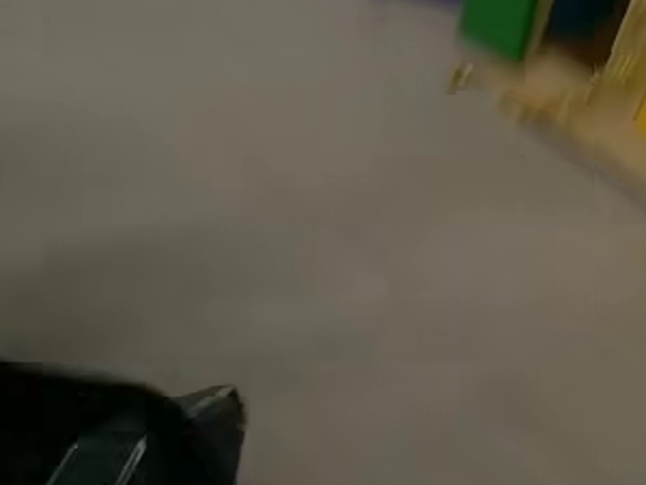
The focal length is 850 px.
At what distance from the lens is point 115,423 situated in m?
0.080

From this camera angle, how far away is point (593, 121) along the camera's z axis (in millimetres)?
401

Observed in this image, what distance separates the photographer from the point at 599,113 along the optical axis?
1.304 feet

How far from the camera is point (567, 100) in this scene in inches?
16.13

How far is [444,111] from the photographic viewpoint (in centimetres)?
44.2

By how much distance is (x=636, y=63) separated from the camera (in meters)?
0.377

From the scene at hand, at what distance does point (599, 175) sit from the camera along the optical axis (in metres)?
0.402

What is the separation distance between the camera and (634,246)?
1.178ft
